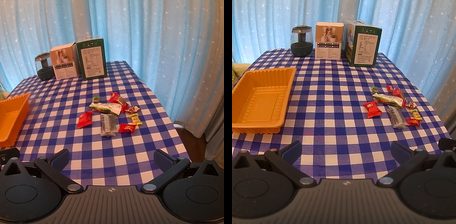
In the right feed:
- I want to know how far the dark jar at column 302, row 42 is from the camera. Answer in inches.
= 25.3
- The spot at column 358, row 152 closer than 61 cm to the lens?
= Yes.
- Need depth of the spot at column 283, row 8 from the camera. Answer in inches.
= 27.6
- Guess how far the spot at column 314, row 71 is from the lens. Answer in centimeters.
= 55.6
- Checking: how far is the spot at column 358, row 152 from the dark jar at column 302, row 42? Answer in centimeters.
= 63.0
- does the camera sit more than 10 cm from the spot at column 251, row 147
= Yes.
